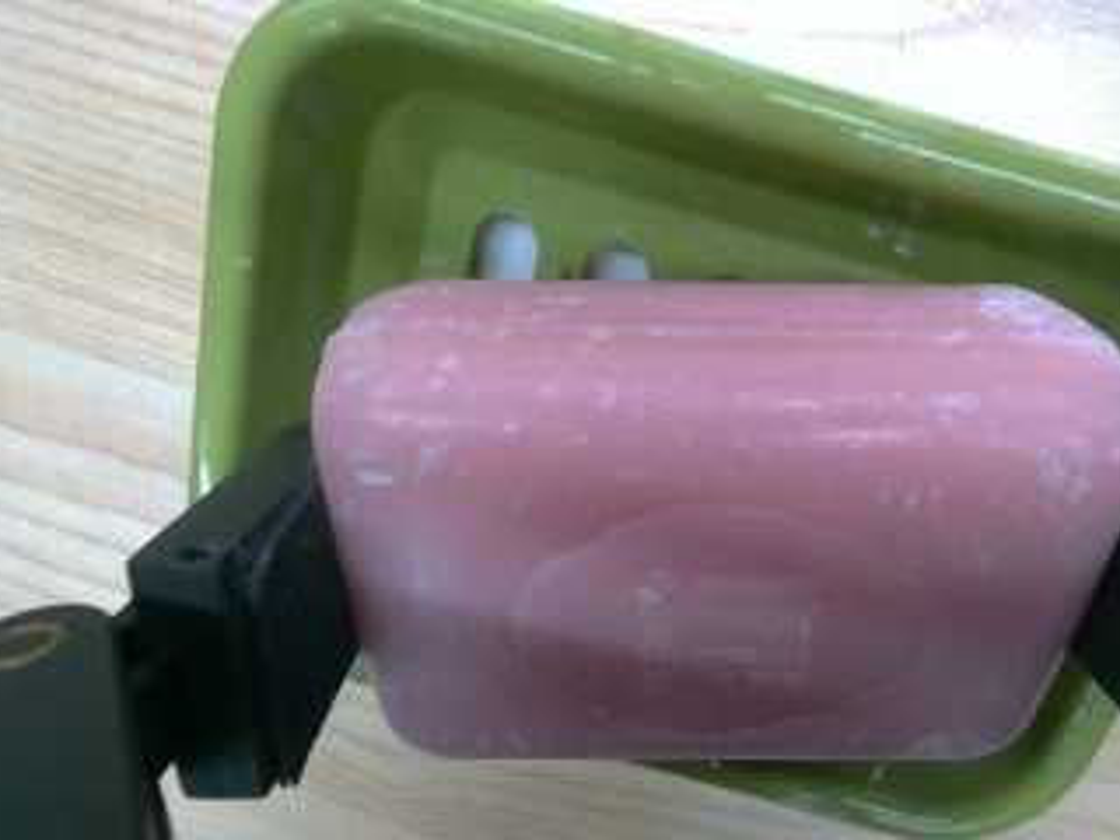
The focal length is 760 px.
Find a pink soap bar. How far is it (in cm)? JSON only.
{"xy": [726, 505], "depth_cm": 6.5}
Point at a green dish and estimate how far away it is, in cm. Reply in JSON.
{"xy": [425, 113], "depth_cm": 10.1}
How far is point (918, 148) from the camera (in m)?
0.081
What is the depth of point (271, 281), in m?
0.093
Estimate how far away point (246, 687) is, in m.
0.062
